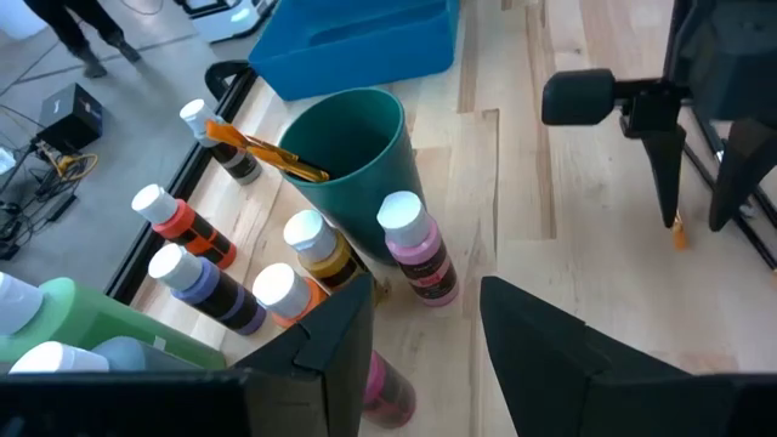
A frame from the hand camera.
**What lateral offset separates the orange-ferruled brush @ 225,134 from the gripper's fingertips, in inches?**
left by 4.0 in

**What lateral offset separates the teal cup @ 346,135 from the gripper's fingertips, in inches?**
left by 1.7 in

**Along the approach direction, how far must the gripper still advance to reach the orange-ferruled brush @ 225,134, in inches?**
4.6 in

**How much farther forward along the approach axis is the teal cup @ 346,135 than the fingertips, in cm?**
19.5 cm

